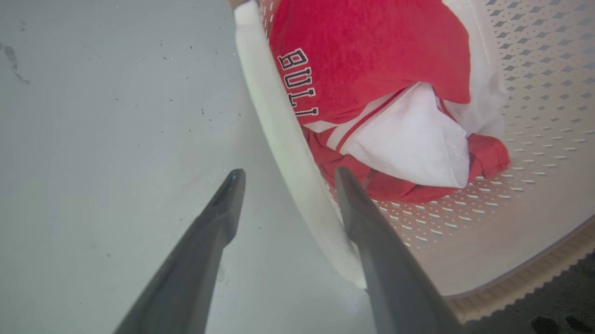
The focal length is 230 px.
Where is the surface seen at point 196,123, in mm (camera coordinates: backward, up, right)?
(-233, 38, -103)

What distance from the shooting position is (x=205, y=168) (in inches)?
9.50

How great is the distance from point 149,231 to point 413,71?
0.962 feet

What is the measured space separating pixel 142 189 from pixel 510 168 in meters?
0.368

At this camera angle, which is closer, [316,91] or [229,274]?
[316,91]

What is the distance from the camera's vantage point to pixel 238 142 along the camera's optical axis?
0.241 metres

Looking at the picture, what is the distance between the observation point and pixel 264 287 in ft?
0.893

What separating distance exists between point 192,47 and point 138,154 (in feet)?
0.402

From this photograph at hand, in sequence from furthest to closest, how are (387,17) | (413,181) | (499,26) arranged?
(499,26), (413,181), (387,17)

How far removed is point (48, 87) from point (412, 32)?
32.9 cm

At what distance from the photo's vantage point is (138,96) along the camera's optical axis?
223mm

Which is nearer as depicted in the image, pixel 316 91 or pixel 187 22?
pixel 316 91

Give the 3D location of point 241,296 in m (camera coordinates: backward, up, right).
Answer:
(-0.270, -0.164, -0.067)

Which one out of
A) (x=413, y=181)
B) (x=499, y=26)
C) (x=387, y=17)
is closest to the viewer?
(x=387, y=17)

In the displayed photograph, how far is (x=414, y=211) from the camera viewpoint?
0.643 ft

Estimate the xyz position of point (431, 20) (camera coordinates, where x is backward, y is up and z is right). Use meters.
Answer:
(-0.141, 0.090, 0.086)

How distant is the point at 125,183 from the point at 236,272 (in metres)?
0.158

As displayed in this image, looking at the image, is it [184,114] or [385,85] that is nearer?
[385,85]

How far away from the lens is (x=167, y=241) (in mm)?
250

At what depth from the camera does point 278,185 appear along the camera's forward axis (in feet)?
0.834

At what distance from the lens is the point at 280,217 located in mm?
260

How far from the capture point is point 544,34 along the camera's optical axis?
21.9 centimetres

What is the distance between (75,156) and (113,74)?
95mm
